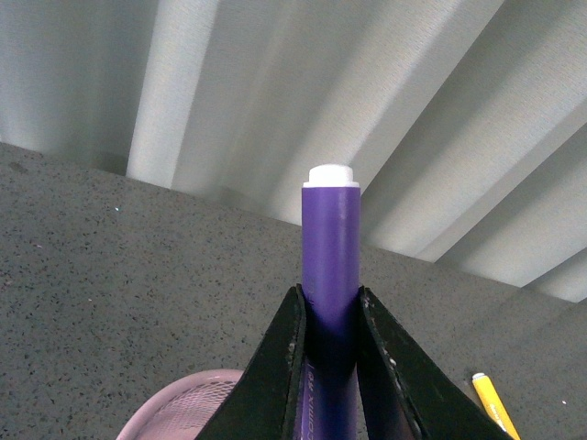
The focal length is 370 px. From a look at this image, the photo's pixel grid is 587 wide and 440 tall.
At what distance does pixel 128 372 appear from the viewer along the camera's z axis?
9.04 inches

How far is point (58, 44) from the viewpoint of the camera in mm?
281

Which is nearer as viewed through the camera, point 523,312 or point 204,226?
point 204,226

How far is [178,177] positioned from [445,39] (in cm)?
26.0

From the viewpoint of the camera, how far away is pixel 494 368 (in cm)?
39.5

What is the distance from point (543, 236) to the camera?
1.572 ft

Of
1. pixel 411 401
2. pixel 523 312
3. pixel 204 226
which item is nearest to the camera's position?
pixel 411 401

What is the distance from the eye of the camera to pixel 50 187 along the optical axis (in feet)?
1.002

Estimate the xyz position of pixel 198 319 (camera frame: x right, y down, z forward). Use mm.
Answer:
(-72, 71, 278)

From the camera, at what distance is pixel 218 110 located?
31.8 centimetres

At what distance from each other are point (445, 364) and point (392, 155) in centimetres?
22.5

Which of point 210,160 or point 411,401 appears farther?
point 210,160

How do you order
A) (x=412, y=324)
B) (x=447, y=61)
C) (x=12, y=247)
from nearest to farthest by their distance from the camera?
(x=12, y=247)
(x=447, y=61)
(x=412, y=324)

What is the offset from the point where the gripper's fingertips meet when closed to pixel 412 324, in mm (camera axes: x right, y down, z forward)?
(116, 82, 281)

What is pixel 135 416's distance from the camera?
5.09 inches

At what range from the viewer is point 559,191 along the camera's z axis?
435mm

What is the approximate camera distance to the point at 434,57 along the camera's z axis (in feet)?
0.928

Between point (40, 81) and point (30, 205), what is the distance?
0.102m

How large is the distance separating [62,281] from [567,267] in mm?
629

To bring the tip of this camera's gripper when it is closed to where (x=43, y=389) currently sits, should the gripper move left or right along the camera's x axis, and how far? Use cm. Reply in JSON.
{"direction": "left", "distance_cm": 15.0}

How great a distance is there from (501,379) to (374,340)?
1.311ft

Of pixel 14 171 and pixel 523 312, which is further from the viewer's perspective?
pixel 523 312

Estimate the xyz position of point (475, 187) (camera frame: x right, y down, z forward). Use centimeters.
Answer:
(18.9, -3.9, 37.8)

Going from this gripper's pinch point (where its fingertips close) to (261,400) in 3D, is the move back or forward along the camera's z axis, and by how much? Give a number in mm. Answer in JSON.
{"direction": "back", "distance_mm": 41}

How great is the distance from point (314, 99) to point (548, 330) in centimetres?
44.8

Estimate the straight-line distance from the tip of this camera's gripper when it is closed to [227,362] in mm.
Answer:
187

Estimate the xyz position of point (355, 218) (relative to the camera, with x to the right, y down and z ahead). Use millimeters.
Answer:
(15, -2, 90)
